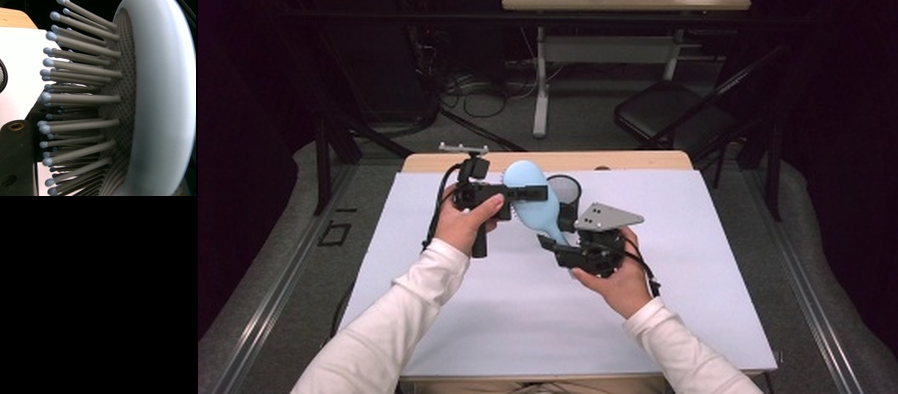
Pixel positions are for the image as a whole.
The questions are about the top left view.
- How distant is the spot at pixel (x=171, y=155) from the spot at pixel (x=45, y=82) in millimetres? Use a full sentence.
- The spot at pixel (x=171, y=155) lies at a distance from the spot at pixel (x=45, y=82) of about 407 mm.
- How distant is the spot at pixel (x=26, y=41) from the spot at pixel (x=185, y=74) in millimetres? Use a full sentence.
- The spot at pixel (x=26, y=41) lies at a distance from the spot at pixel (x=185, y=74) of about 486 mm.
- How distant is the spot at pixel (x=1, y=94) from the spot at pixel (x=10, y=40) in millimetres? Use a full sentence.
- The spot at pixel (x=1, y=94) lies at a distance from the spot at pixel (x=10, y=40) of about 167 mm.
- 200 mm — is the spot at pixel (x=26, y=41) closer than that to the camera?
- no
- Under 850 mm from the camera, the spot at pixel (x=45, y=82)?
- yes
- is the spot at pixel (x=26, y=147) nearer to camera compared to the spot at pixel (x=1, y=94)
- yes
